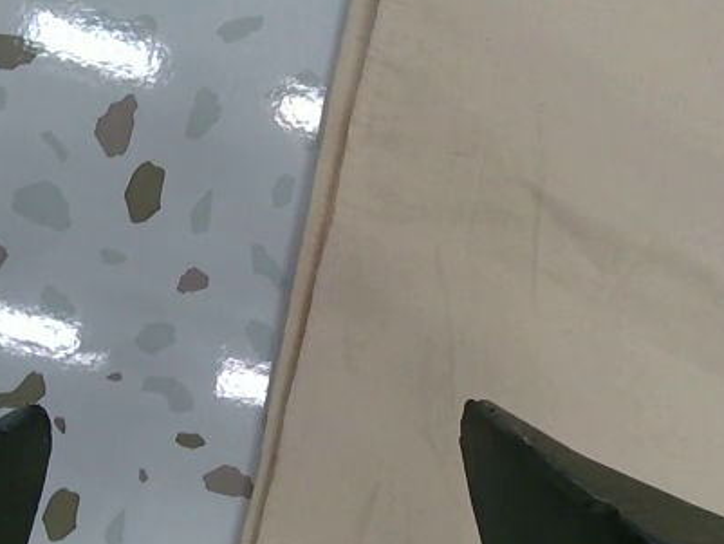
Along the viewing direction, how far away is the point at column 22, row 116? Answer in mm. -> About 219 mm.
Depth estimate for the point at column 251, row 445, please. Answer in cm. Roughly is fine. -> About 25 cm.
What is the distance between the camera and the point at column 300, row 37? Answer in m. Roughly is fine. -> About 0.24 m.
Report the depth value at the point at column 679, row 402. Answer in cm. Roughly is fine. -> About 29 cm.
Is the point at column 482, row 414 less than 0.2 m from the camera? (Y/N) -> Y.
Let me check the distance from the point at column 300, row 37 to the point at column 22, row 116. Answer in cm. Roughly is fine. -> About 9 cm.
